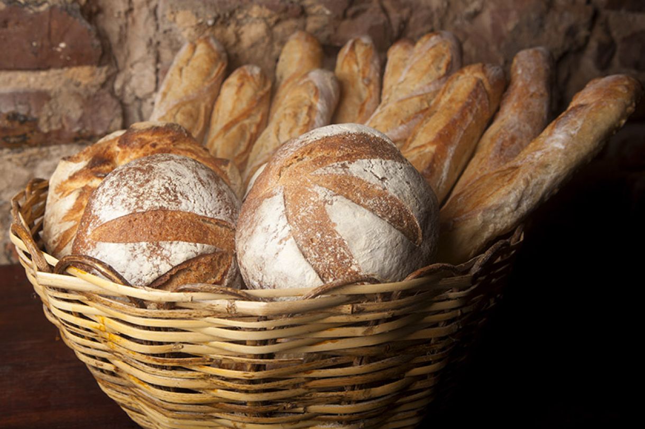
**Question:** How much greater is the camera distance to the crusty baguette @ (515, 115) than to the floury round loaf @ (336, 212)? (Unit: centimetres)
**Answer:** 31.9 centimetres

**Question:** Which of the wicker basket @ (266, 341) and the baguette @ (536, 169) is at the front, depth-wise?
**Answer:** The wicker basket

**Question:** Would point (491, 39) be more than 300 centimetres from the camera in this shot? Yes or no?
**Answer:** No

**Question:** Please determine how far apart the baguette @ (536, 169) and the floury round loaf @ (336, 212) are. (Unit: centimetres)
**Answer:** 27.8 centimetres

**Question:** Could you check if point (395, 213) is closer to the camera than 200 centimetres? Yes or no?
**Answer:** Yes

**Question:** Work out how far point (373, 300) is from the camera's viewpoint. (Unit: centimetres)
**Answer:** 81.3 centimetres

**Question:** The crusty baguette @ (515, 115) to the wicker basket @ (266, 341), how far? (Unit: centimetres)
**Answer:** 52.7 centimetres

